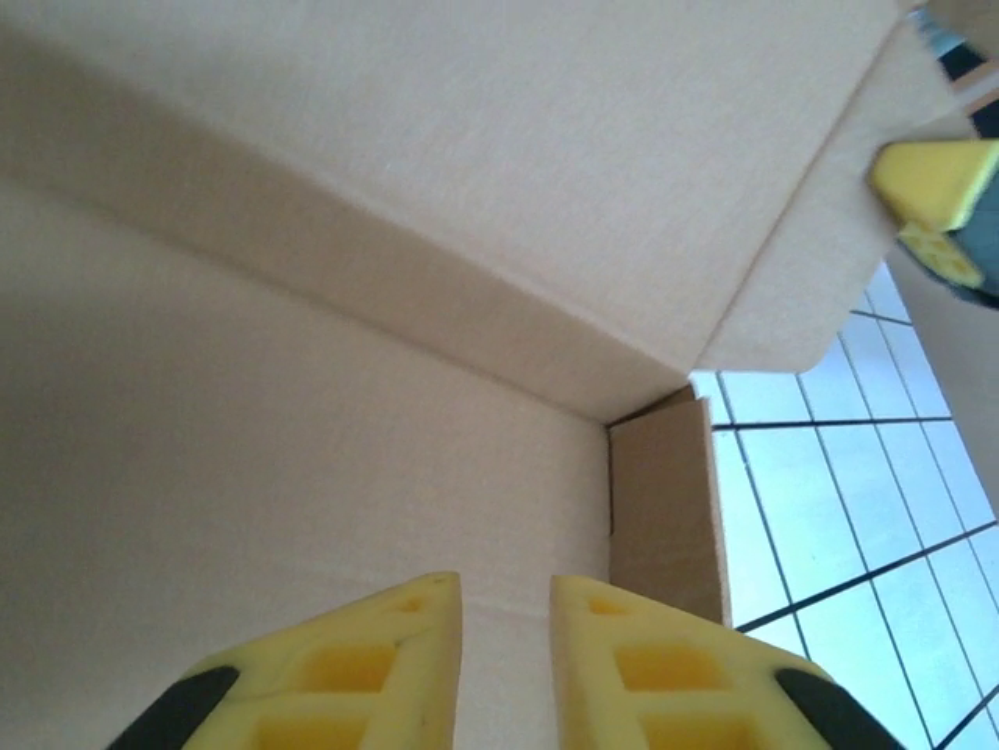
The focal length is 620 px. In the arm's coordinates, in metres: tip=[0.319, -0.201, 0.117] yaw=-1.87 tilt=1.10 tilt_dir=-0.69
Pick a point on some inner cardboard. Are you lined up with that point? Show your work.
Inner cardboard: at (392, 235)
Where the gripper would land if lowered vertically: (266, 652)
Error right in the image ≈ 0.001 m
Error up in the image ≈ 0.115 m
Image right, in the arm's axes = (cos(yaw), sin(yaw)) = (cos(-1.87), sin(-1.87)) = (-0.295, -0.956)
Image up, in the arm's axes = (-sin(yaw), cos(yaw)) = (0.956, -0.295)
Move = error right × image right + error up × image up = 0.001 × (-0.295, -0.956) + 0.115 × (0.956, -0.295) = (0.110, -0.035) m
Target = tip + move = (0.319, -0.201) + (0.110, -0.035) = (0.429, -0.236) m
Distance to move = √(0.110² + (-0.035)²) = 0.115 m
Lined up (within 0.02 m)? 0.115 ≥ 0.02, so no
